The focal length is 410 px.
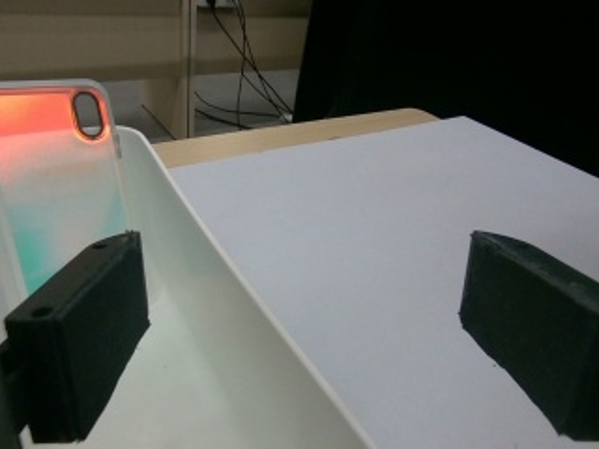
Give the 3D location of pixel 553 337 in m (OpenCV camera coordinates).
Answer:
(0.045, 0.020, 0.075)

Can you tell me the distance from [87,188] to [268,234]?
5.94 inches

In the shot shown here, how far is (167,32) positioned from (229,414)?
61.20 inches

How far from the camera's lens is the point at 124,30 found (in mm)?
1377

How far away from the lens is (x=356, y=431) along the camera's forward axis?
4.72 inches

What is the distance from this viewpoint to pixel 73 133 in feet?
0.79

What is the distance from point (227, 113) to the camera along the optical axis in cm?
199.6

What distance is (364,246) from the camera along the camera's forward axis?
364mm

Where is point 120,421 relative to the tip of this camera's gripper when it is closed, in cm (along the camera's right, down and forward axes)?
(-9.2, 9.2, 8.4)

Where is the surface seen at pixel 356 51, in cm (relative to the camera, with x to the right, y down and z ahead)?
(19.4, -59.3, 140.1)

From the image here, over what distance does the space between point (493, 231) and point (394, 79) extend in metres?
1.11

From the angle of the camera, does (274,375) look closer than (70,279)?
No

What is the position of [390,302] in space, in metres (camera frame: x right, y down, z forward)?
(0.068, 0.059, 0.314)

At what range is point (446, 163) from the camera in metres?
0.54

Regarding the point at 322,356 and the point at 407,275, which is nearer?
the point at 322,356

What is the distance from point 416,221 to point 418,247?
45mm

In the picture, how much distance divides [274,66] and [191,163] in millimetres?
1419

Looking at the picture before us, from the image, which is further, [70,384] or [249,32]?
[249,32]

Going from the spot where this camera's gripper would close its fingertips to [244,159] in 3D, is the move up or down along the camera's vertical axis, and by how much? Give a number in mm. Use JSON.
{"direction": "up", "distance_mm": 79}

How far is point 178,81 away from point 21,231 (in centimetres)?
153.6

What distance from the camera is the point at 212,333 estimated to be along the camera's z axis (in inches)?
8.20

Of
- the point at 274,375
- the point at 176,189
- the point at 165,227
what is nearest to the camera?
the point at 274,375

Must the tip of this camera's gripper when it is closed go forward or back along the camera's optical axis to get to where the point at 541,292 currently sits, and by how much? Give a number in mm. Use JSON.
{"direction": "back", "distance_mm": 37}

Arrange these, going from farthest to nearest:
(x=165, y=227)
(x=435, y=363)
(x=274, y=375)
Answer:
(x=435, y=363) > (x=165, y=227) > (x=274, y=375)

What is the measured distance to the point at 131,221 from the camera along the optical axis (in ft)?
0.91

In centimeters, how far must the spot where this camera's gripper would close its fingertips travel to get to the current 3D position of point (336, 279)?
21.3

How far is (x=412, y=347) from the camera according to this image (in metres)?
0.28
